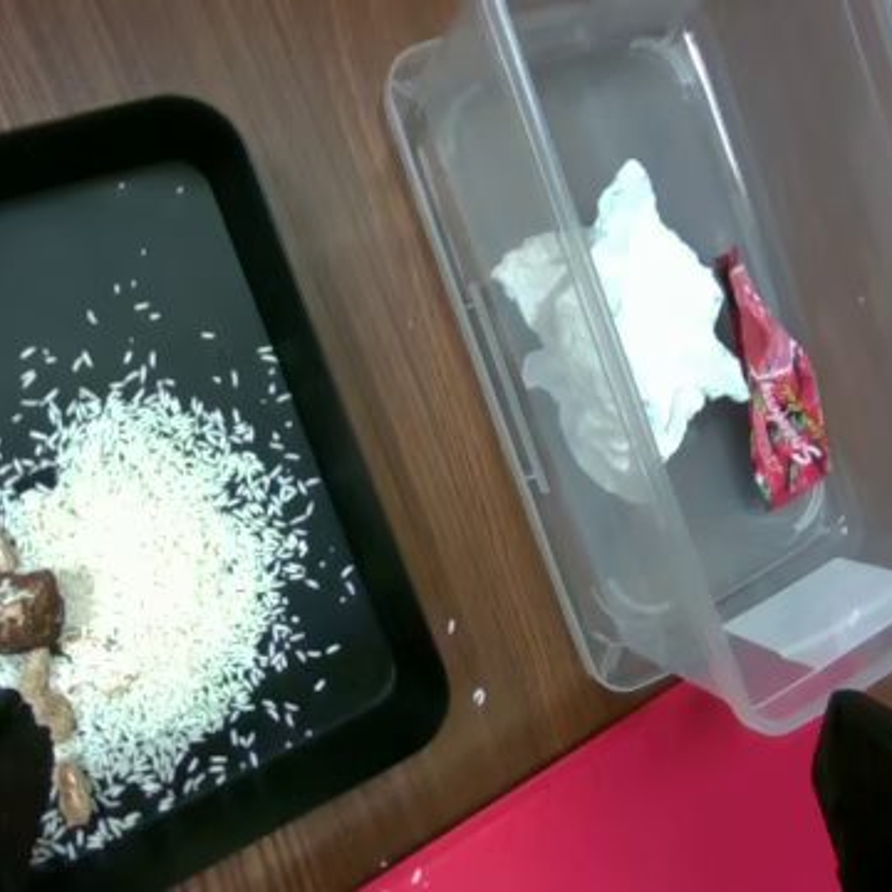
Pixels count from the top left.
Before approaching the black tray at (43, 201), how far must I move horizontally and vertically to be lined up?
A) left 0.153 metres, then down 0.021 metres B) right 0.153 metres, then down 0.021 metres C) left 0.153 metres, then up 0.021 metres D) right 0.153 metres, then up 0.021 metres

C

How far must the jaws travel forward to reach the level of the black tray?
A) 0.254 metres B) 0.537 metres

A

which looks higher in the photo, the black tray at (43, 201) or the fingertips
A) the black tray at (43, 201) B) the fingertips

A

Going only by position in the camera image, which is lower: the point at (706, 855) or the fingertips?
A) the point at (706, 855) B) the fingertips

A

